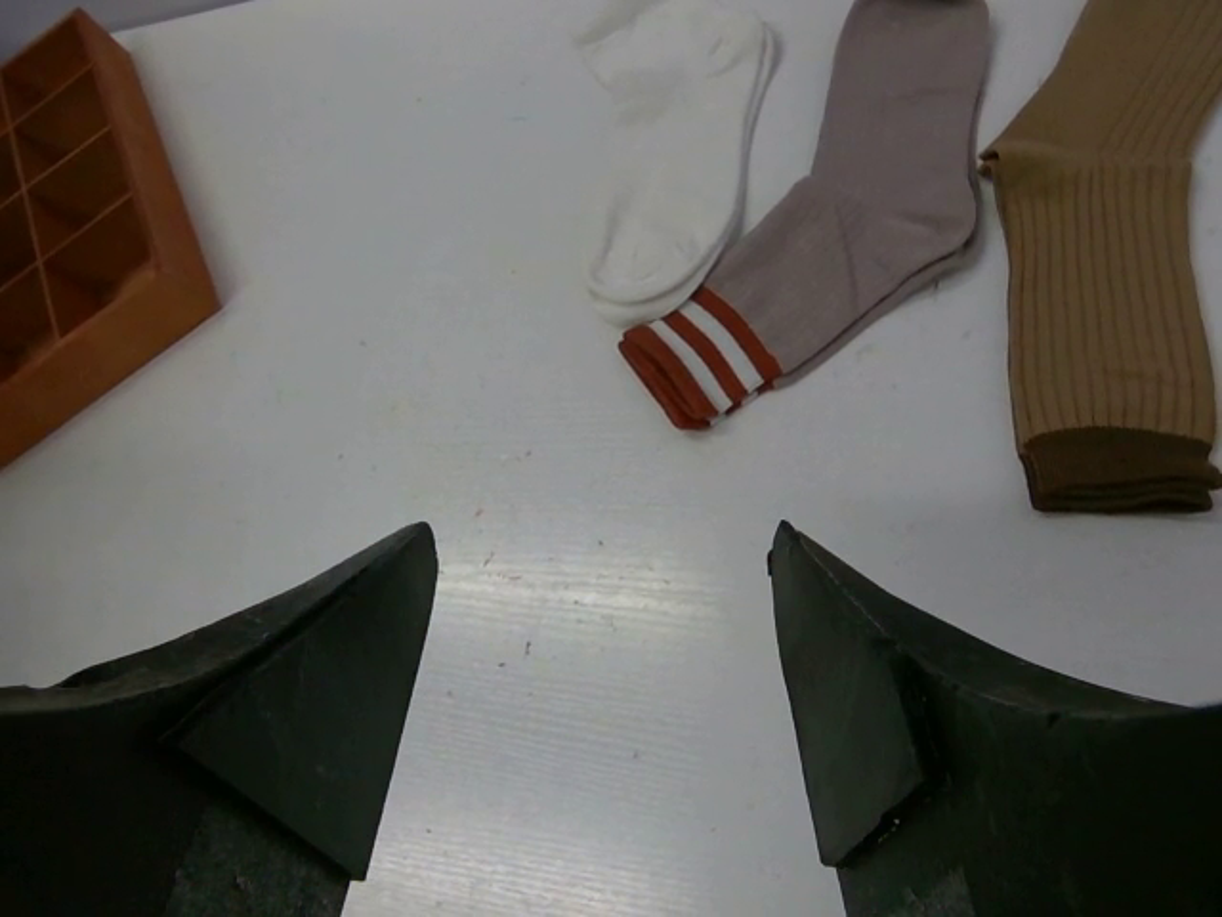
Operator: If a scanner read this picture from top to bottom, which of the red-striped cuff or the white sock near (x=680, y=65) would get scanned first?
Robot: the white sock
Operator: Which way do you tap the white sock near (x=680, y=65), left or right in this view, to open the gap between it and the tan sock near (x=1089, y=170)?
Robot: left
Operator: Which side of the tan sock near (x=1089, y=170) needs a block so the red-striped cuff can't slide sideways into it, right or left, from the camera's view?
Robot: left
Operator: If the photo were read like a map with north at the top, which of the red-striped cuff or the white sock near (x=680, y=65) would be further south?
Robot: the red-striped cuff
